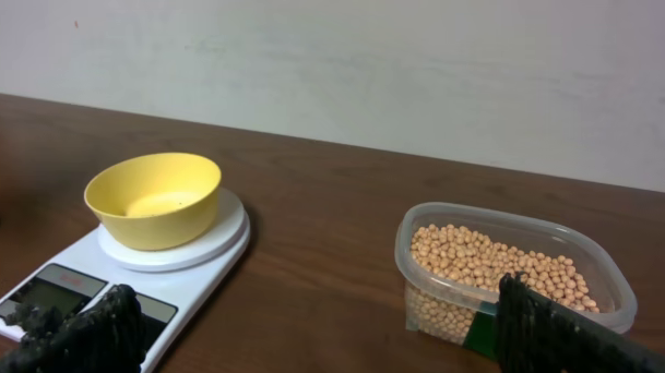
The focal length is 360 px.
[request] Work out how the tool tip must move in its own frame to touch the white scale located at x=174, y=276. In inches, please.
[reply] left by 4.8 in, then down by 4.8 in, then forward by 7.0 in
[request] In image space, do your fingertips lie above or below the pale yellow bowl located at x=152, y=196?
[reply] below
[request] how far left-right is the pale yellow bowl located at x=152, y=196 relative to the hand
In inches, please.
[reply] left by 6.6 in
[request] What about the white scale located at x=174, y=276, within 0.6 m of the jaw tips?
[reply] yes
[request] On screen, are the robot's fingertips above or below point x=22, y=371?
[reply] above
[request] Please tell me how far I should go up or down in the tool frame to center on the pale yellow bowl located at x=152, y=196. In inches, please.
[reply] down by 3.3 in
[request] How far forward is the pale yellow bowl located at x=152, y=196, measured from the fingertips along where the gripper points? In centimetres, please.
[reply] 26.1 cm
